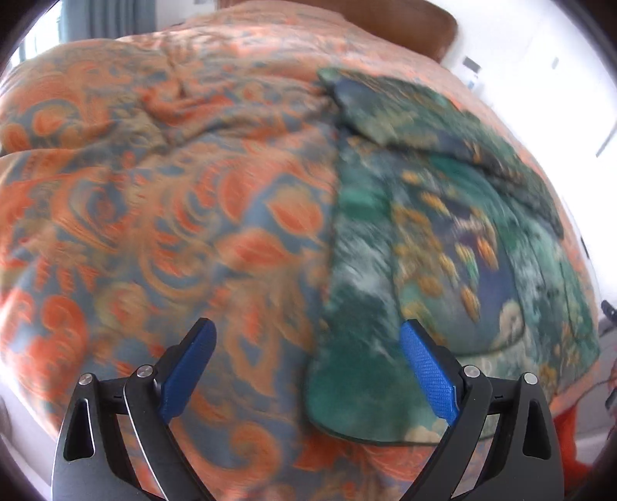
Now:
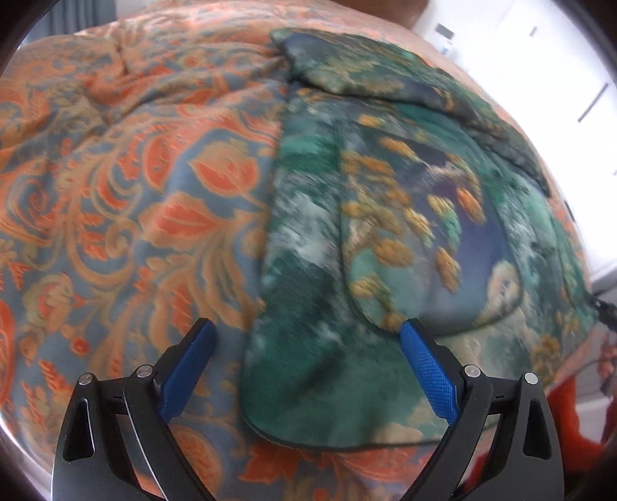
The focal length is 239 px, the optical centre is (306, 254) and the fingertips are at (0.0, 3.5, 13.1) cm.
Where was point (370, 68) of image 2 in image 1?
[410, 121]
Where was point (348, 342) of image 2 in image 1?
[395, 355]
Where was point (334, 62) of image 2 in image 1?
[380, 114]
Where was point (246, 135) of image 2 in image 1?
[309, 181]
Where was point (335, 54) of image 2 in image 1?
[380, 105]
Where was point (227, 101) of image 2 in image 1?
[289, 145]
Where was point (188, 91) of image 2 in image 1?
[250, 126]
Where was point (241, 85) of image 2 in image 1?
[298, 126]
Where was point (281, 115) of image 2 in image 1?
[336, 163]
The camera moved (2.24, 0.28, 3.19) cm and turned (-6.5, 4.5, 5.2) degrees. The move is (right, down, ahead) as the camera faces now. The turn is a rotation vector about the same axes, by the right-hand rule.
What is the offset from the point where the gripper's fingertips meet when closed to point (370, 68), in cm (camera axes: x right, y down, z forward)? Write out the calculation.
Same point in image 1: (410, 121)
Lens distortion: too large to triangulate
Depth by eye ≈ 19.7 cm
Right of the camera ≈ 7.1 cm
Down from the camera ≈ -20.7 cm
From the fingertips = (right, down, depth) - fingertips = (7.1, -20.7, 19.7) - (0.0, 3.5, 13.1) = (7.1, -24.2, 6.6) cm
Between the fingers? no
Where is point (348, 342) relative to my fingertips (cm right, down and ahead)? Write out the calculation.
Same point in image 1: (395, 355)
Lens distortion: too large to triangulate
Depth by eye ≈ 9.5 cm
Right of the camera ≈ 1.8 cm
Down from the camera ≈ 3.7 cm
From the fingertips = (right, down, depth) - fingertips = (1.8, 3.7, 9.5) - (0.0, 3.5, 13.1) = (1.8, 0.2, -3.6) cm
Between the fingers? maybe
